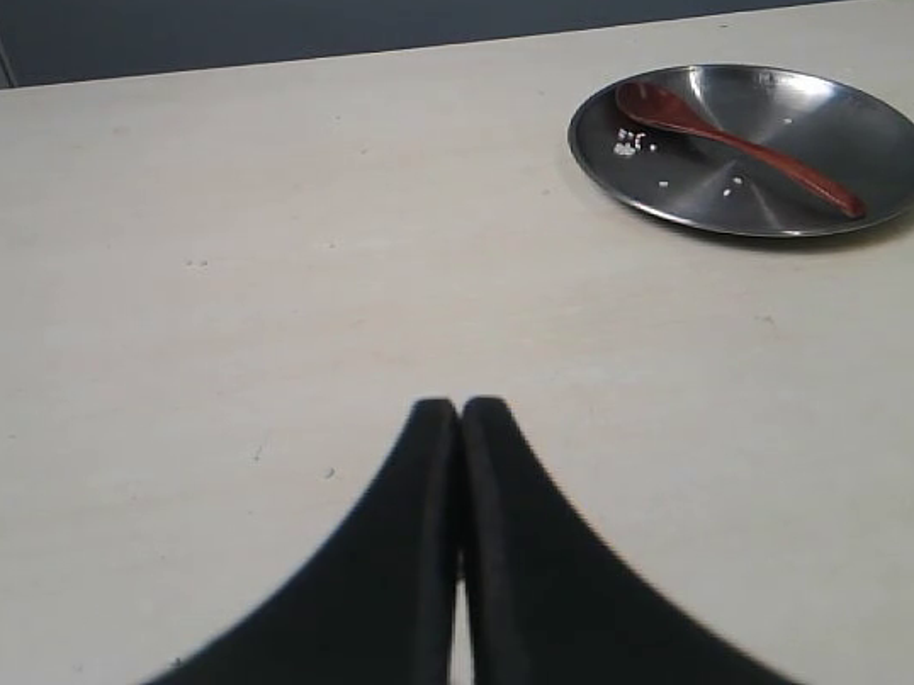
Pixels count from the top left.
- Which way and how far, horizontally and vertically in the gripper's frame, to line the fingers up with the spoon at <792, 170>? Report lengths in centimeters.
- Move 18.4 centimeters to the right and 5.3 centimeters down.
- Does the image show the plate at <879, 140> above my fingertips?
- Yes.
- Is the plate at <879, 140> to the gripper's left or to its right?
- That's right.
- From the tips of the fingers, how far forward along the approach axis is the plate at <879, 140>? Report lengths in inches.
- 14.6 inches more.
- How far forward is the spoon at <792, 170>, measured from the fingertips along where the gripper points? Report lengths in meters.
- 0.339 meters from the fingertips.
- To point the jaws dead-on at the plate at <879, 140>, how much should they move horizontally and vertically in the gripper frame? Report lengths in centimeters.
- The in-plane displacement from the gripper axis to the plate at <879, 140> amounts to 24.5 centimeters to the right and 4.4 centimeters down.
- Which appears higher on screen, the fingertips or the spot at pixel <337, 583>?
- The fingertips are higher in the frame.
